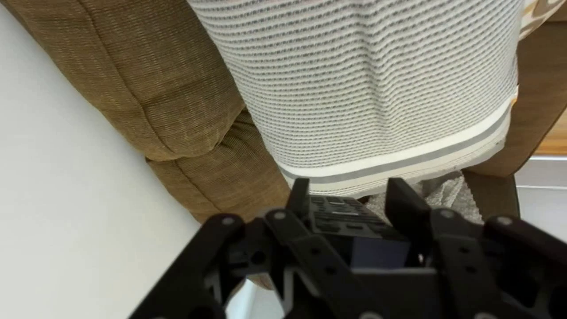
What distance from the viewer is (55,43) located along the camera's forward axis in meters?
0.427

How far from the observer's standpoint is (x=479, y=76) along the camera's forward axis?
0.298m

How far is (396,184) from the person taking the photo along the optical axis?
16.2 centimetres

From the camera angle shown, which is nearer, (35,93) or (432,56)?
(432,56)

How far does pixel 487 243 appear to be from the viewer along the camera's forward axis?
0.115 metres

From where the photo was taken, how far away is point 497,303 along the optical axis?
0.072 m

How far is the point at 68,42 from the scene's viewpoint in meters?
0.423

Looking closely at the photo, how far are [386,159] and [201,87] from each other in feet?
0.991

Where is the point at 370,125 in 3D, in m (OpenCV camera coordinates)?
(0.086, -0.036, 0.332)

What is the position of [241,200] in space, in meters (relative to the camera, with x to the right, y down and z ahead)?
(-0.098, 0.088, 0.724)

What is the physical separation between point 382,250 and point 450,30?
0.202m

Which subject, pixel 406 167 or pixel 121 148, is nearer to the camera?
pixel 406 167

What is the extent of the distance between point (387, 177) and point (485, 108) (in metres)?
0.141

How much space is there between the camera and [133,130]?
53.8 centimetres

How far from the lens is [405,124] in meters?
0.335

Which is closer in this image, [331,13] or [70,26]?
[331,13]

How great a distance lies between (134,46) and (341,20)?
0.317m
